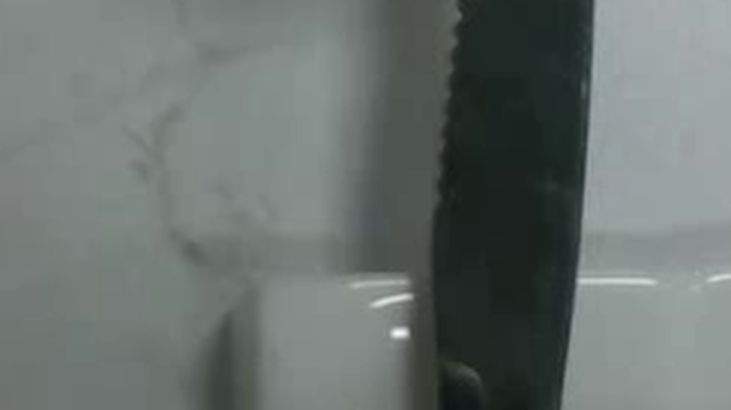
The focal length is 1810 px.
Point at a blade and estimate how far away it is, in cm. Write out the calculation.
Position in the image: (507, 231)
Edges: (433, 271), (574, 284)
Size in the image = sqrt((574 - 433)^2 + (284 - 271)^2) = 142 px
True size: about 1.7 cm
Distance from the camera = focal length * true size / size in the image = 1810 * 1.7 / 142 = 21.7 cm
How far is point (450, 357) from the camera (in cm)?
21.8
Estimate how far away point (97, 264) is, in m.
0.229
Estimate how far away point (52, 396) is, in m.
0.226
